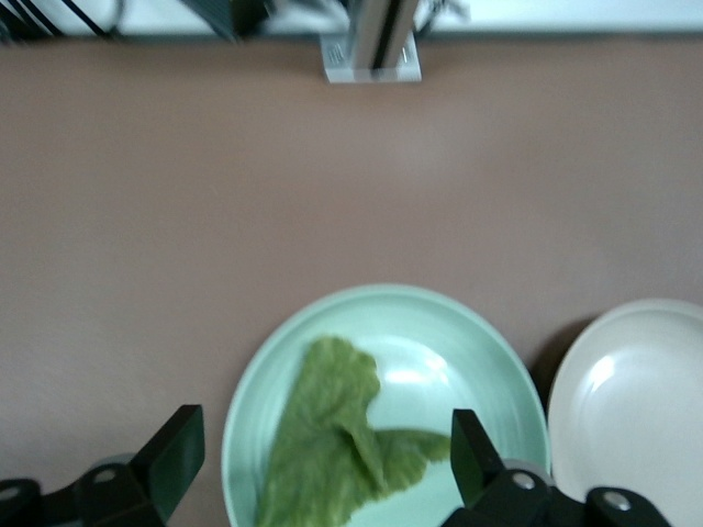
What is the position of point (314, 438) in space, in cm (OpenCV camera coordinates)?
(-2.4, 10.2, 25.3)

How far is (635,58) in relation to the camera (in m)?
0.390

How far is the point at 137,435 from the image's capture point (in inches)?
10.12

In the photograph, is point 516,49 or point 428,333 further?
point 516,49

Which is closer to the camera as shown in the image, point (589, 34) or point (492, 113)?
point (492, 113)

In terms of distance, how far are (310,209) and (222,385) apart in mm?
135

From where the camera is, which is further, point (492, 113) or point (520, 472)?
point (492, 113)

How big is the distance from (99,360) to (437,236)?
0.794 feet

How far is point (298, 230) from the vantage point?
304 mm

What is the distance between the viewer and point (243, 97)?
1.071 feet

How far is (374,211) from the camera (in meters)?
0.316

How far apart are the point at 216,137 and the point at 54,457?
23.1cm

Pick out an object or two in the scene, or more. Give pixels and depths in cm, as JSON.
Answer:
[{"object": "pink-beige plate", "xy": [637, 406], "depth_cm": 29.5}, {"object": "lettuce", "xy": [330, 450], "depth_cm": 25.2}, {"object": "mint plate", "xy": [461, 351], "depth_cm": 27.9}]

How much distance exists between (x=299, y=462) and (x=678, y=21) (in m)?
0.512

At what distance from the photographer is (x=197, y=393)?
268 mm

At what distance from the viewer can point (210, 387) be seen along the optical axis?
10.63 inches

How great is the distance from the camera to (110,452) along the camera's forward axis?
0.253m

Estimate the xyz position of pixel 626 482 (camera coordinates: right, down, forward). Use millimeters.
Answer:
(181, 142, 280)
